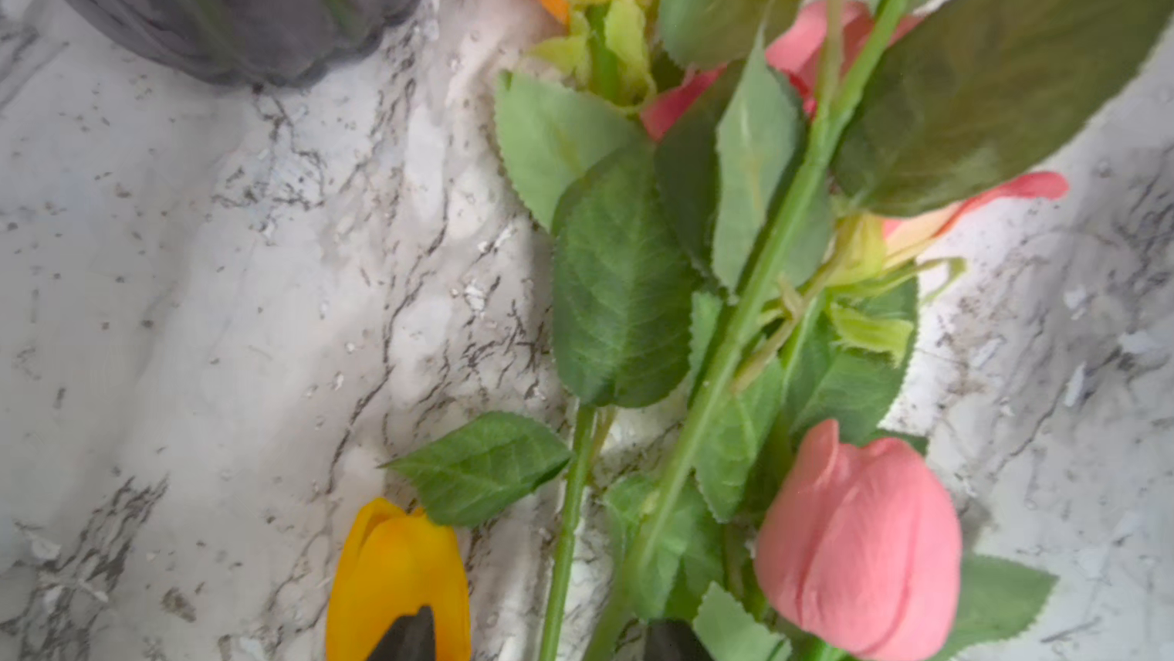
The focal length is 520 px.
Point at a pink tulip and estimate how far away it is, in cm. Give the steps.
Pixel: (861, 530)
Opposite edges: (825, 639), (917, 453)
Span in pixels = sqrt((917 - 825)^2 + (639 - 453)^2) = 208 px
Actual span ≈ 3.9 cm
Depth = focal length * actual span / span in pixels = 520 * 3.9 / 208 = 9.8 cm
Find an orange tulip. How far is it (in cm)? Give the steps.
Pixel: (398, 572)
Opposite edges: (331, 592), (468, 607)
Span in pixels = sqrt((468 - 331)^2 + (607 - 592)^2) = 138 px
Actual span ≈ 3.2 cm
Depth = focal length * actual span / span in pixels = 520 * 3.2 / 138 = 12.1 cm
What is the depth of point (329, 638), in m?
0.12
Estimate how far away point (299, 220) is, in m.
0.15
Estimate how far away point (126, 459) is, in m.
0.15
